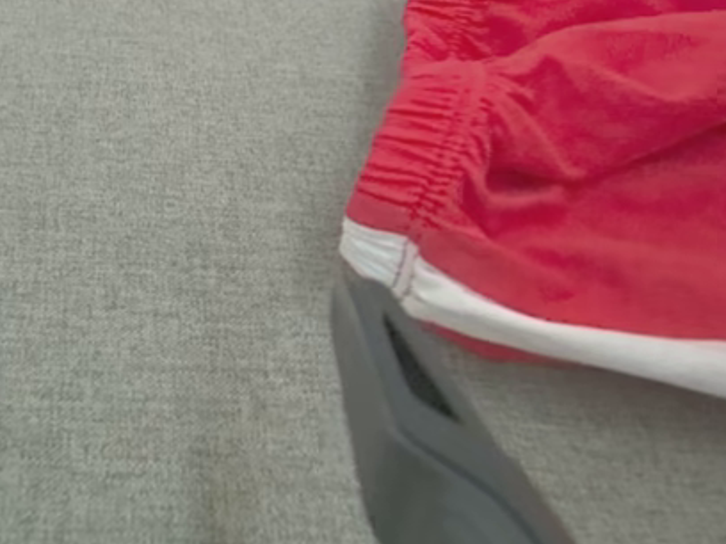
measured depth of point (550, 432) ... 7.0 inches
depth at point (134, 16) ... 9.9 inches
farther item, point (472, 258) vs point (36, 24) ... Point (36, 24)
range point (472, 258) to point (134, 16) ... 5.7 inches
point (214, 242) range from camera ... 7.4 inches
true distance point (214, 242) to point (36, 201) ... 1.6 inches
